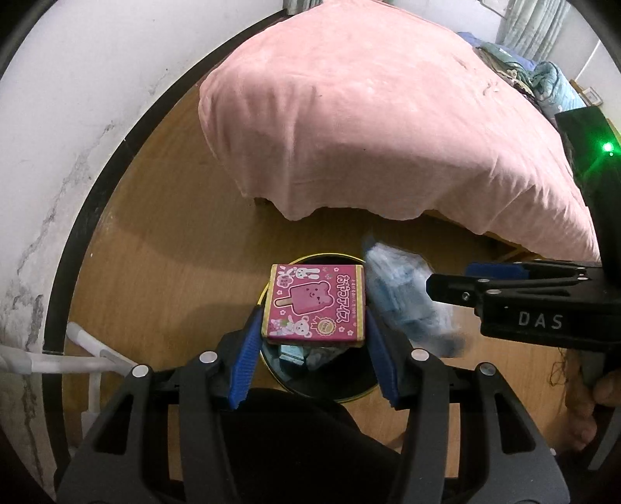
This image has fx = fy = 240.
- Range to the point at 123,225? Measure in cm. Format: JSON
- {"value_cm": 59.6}
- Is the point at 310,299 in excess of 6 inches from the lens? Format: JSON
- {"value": false}
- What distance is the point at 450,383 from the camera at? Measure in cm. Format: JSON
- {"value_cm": 6.1}
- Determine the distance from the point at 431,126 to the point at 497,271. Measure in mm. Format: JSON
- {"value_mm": 269}
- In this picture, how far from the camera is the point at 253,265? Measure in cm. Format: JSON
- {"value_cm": 61.4}
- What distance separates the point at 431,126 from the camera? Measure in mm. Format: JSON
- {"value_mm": 301}
